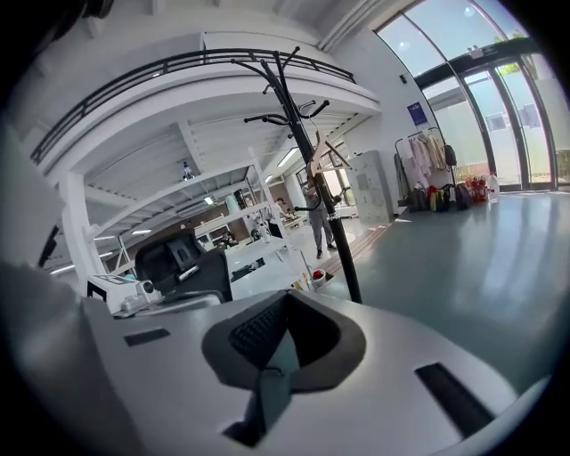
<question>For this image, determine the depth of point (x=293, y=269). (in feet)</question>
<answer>approx. 4.8ft</answer>
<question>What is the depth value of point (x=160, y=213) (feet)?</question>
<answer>approx. 4.4ft</answer>
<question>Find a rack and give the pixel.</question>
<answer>(x=344, y=253)</answer>
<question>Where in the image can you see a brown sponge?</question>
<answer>I'd need a view that shows the brown sponge, and this one doesn't.</answer>
